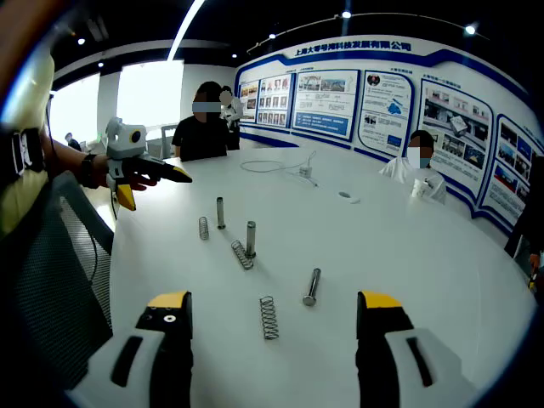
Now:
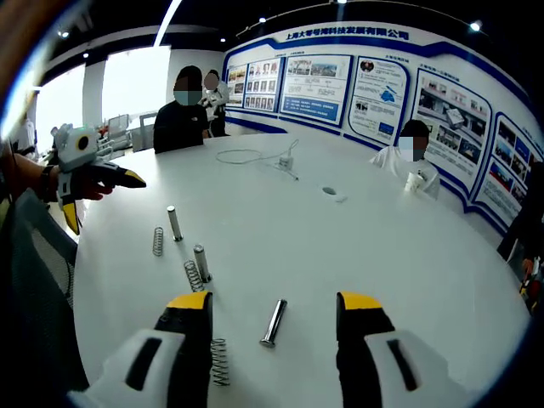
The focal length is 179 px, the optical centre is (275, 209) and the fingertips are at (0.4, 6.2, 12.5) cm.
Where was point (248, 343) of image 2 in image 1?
[292, 301]
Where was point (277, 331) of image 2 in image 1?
[316, 290]
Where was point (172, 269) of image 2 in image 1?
[218, 250]
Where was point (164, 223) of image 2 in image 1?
[206, 216]
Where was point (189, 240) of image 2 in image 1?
[232, 228]
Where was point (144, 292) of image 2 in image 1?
[193, 268]
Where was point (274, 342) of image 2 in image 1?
[315, 298]
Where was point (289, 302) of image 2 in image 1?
[322, 271]
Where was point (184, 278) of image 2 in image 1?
[231, 255]
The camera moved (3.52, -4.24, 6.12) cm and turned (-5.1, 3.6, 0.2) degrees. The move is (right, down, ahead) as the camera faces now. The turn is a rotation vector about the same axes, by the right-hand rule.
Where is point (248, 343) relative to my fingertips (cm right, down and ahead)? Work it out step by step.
In image 1: (292, 301)
Lens distortion: too large to triangulate
Depth ≈ 14.4 cm
Right of the camera ≈ -2.7 cm
Down from the camera ≈ 13.7 cm
Offset = (right, down, depth) − fingertips = (-2.7, 13.7, 14.4) − (0.4, 6.2, 12.5) = (-3.1, 7.5, 1.9) cm
If I closed now, would that point be between the fingertips? no
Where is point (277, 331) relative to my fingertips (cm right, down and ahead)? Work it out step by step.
In image 1: (316, 290)
Lens distortion: too large to triangulate
Depth ≈ 15.9 cm
Right of the camera ≈ 0.3 cm
Down from the camera ≈ 13.0 cm
Offset = (right, down, depth) − fingertips = (0.3, 13.0, 15.9) − (0.4, 6.2, 12.5) = (-0.1, 6.8, 3.4) cm
If I closed now, would that point be between the fingertips? no
